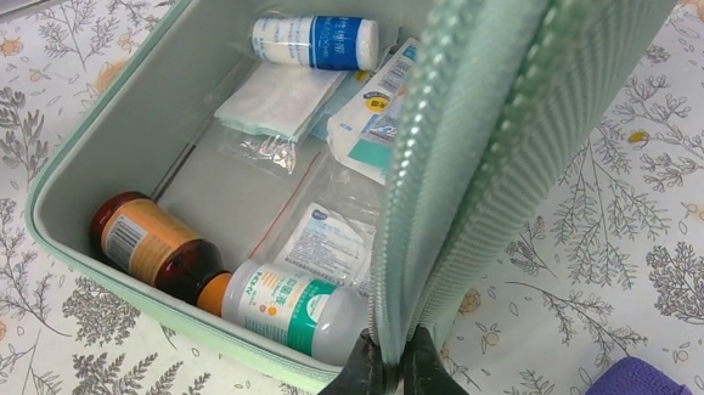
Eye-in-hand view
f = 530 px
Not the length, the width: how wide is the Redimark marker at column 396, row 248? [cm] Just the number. No Redimark marker in view
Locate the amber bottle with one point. column 146, row 240
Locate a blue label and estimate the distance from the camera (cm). column 314, row 39, 34.8cm
